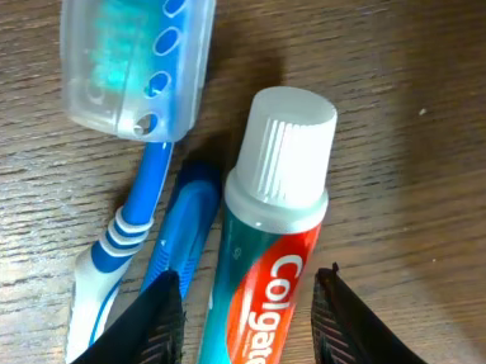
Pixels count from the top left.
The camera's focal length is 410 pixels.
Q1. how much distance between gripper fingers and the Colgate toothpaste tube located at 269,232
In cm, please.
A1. Something like 2.6 cm.

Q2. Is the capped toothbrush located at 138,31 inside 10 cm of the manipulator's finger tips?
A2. yes

